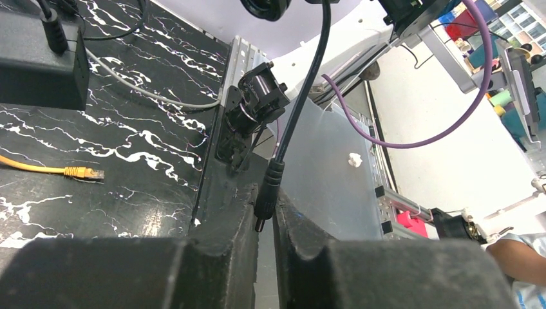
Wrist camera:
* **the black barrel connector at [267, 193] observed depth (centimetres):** 12.7
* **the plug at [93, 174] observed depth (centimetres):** 35.9
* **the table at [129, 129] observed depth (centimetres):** 43.1
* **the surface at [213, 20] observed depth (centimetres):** 69.1
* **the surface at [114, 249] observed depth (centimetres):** 3.3
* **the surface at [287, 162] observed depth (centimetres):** 62.3
